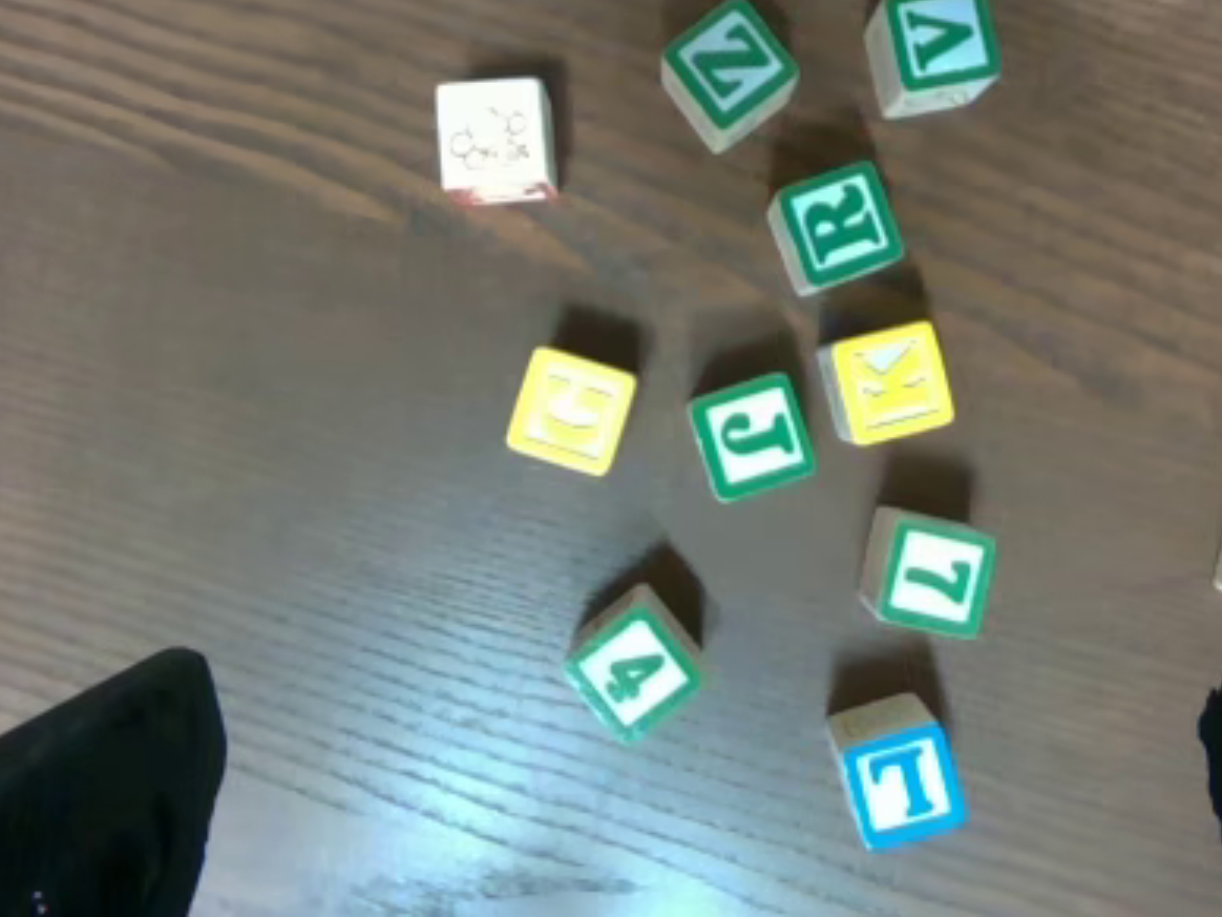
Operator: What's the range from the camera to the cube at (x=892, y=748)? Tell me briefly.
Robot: Somewhere near 0.289 m.
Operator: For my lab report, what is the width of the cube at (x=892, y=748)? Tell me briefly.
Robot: Maybe 0.032 m.
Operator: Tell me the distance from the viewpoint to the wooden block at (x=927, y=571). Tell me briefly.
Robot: Around 0.291 m.
